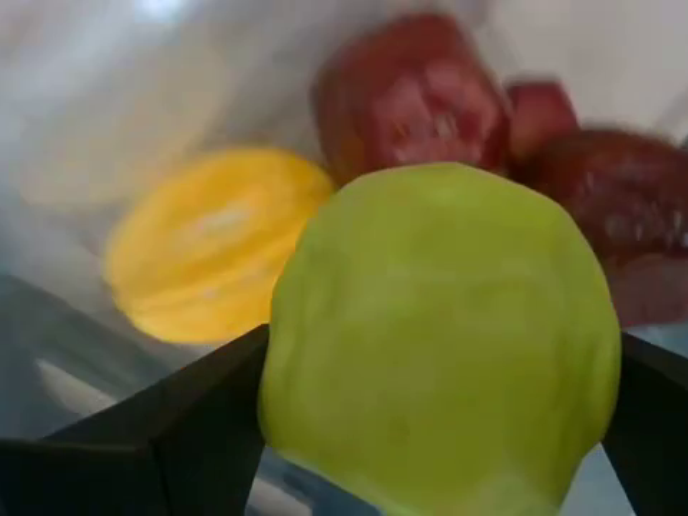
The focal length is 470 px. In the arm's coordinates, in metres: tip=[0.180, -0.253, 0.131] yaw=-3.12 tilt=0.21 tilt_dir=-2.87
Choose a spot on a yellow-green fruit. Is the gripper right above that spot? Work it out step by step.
Yellow-green fruit: at (439, 337)
Going straight down, the gripper lands at: (433, 344)
Gap right in the picture ≈ -0.009 m
Gap up in the picture ≈ 0.016 m
Picture right, in the arm's axes = (cos(yaw), sin(yaw)) = (cos(-3.12), sin(-3.12)) = (-1.000, -0.022)
Picture up, in the arm's axes = (-sin(yaw), cos(yaw)) = (0.022, -1.000)
Move = gap right × picture right + gap up × picture up = -0.009 × (-1.000, -0.022) + 0.016 × (0.022, -1.000) = (0.009, -0.016) m
Goal = tip + move = (0.180, -0.253) + (0.009, -0.016) = (0.189, -0.269) m
Length of the move = √(0.009² + (-0.016)²) = 0.018 m
Lined up (within 0.02 m)? 0.018 < 0.02, so yes
